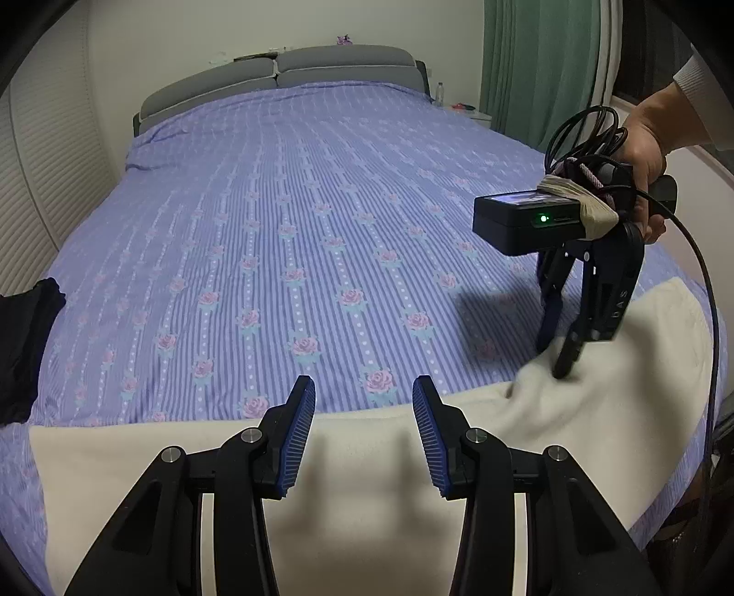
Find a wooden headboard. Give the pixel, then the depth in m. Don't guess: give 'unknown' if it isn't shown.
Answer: unknown
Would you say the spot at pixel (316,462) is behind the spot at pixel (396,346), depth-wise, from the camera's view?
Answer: No.
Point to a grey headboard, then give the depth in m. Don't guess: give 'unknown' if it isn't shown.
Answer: (280,78), 1.159 m
